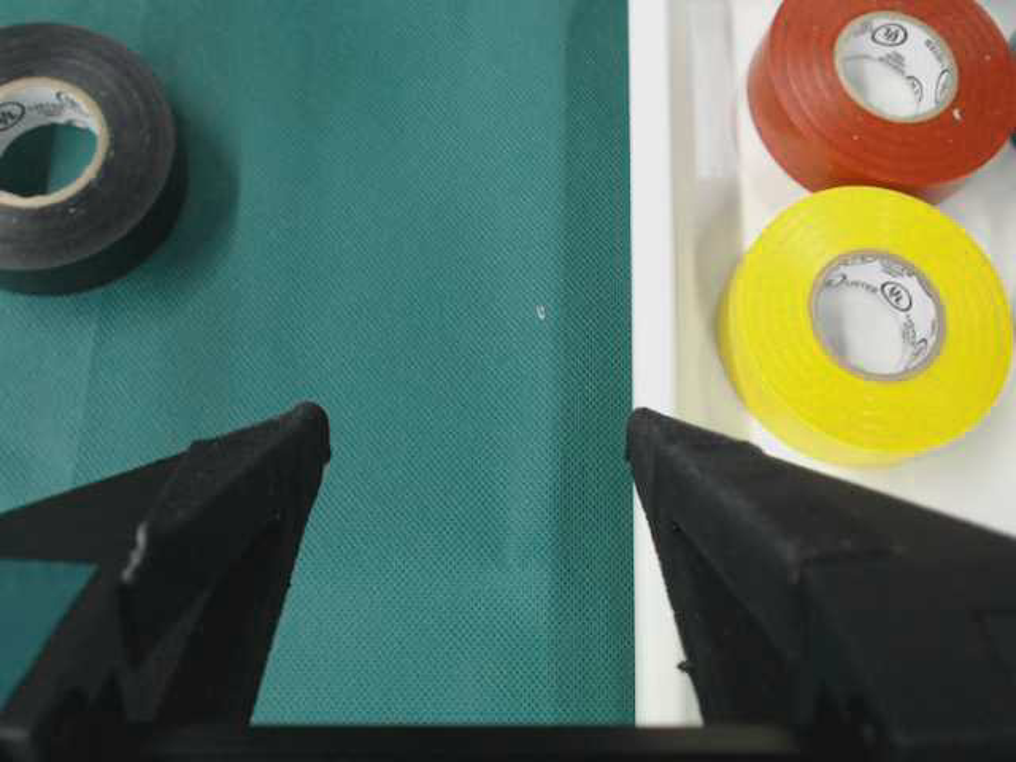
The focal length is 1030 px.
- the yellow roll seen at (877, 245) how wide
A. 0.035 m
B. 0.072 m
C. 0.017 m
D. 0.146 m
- B
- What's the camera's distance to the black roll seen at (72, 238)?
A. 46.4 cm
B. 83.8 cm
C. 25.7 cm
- C
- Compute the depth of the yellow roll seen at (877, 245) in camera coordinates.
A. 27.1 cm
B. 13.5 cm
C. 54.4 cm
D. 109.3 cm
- A
